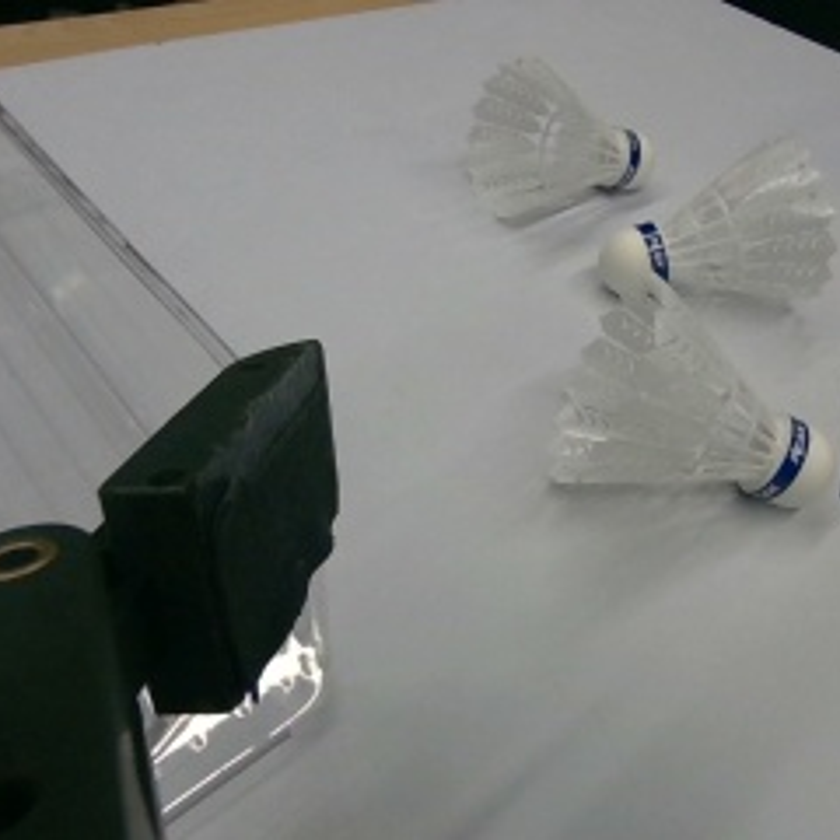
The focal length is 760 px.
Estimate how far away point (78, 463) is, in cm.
20.4
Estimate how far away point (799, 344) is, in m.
0.293
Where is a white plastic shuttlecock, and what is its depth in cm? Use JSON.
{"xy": [547, 155], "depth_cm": 32.8}
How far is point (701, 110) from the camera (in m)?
0.441
